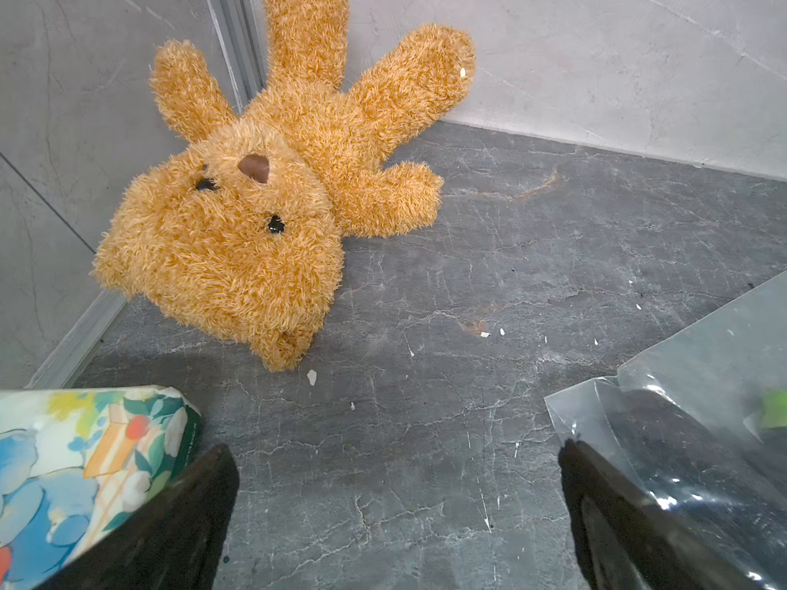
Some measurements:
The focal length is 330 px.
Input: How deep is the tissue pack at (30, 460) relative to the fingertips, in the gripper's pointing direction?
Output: ~3.0 centimetres
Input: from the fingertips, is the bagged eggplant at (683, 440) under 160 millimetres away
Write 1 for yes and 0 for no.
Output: 0
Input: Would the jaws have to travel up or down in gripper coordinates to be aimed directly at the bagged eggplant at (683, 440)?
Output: down
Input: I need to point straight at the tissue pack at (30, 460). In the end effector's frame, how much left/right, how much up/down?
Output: left by 15.6 centimetres and down by 3.8 centimetres
